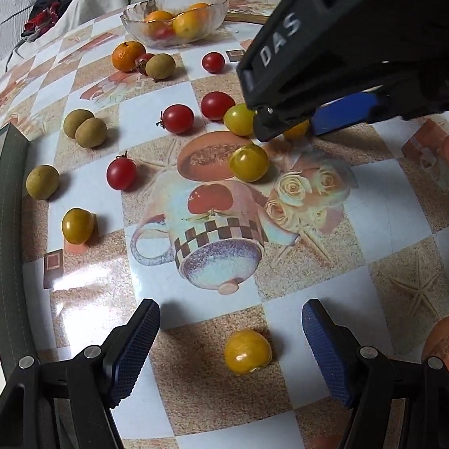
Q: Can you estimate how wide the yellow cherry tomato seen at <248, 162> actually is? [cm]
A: Roughly 2.2 centimeters
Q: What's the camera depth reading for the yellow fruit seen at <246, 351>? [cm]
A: Roughly 9.9 centimeters
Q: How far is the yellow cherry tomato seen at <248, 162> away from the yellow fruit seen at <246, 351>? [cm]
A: Roughly 9.6 centimeters
